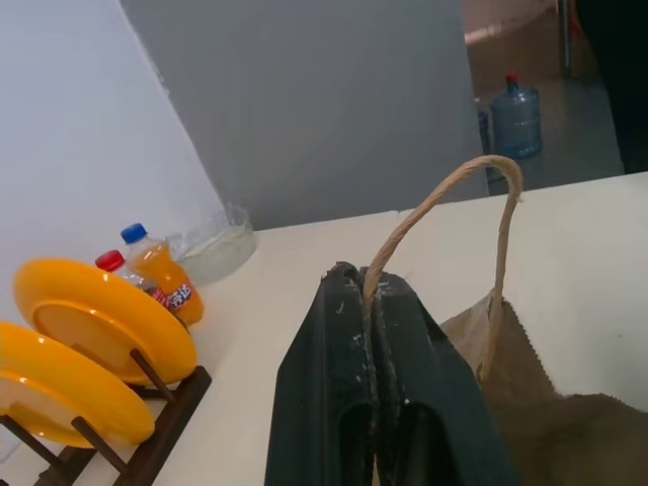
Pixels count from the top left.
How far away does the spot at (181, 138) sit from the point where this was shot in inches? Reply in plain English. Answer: The distance from the camera to the spot at (181, 138) comes out to 32 inches.
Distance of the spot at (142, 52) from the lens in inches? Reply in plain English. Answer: The z-distance from the camera to the spot at (142, 52) is 30 inches.
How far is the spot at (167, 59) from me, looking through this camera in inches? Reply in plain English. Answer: The camera is separated from the spot at (167, 59) by 30 inches.
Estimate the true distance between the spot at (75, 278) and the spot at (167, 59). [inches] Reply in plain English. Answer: The straight-line distance between the spot at (75, 278) and the spot at (167, 59) is 22 inches.
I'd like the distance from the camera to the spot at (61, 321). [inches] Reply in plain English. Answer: The depth of the spot at (61, 321) is 16 inches.
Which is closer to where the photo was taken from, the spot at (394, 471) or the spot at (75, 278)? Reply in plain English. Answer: Out of the spot at (394, 471) and the spot at (75, 278), closest to the camera is the spot at (394, 471).
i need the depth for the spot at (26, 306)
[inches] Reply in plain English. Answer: The depth at the spot at (26, 306) is 16 inches.
